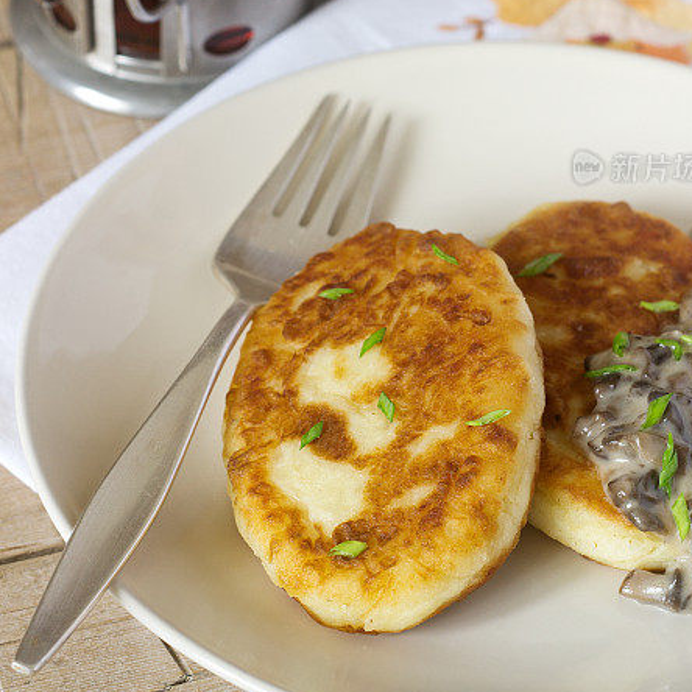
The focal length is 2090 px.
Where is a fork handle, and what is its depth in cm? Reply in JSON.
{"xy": [128, 499], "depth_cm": 43.9}
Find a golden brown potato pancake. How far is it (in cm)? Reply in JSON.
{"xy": [387, 426], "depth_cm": 44.8}
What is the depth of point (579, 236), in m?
0.504
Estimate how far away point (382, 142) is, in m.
0.531
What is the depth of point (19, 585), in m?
0.479
